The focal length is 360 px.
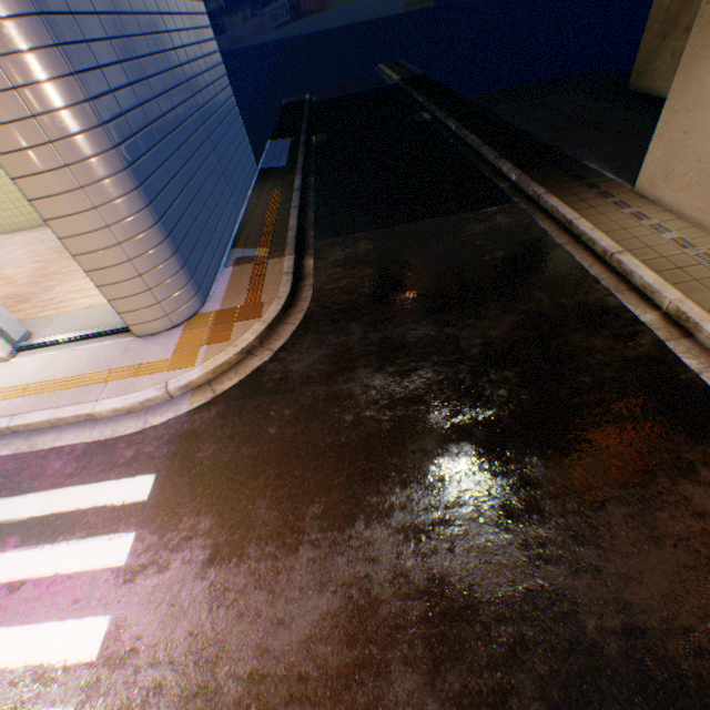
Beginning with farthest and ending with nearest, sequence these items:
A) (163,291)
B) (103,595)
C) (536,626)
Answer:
(163,291), (103,595), (536,626)

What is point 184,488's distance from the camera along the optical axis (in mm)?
4414

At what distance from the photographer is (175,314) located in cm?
645

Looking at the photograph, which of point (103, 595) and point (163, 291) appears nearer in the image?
point (103, 595)

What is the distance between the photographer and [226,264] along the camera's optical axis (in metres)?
8.09

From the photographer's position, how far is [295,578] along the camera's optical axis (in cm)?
350

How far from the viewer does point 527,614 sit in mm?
3021

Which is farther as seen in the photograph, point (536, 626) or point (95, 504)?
point (95, 504)

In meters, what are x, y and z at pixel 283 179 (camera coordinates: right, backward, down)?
(-2.39, -11.86, -5.87)

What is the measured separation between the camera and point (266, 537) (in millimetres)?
3830

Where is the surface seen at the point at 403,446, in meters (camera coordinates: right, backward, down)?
(0.59, -4.34, 1.12)

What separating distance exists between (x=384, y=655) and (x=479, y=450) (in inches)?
85.8

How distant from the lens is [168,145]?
655 cm

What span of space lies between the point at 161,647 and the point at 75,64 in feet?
22.1

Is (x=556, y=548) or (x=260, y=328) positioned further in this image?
(x=260, y=328)

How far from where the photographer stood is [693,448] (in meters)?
3.76

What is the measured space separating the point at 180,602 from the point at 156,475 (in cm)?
165

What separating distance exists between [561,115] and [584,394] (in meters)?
11.9

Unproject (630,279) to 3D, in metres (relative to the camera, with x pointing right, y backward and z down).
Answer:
(4.42, -5.69, -1.22)

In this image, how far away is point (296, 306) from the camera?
6.79m

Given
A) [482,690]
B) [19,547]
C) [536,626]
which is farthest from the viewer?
[19,547]

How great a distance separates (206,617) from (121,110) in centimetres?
677

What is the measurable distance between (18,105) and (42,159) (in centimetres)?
56
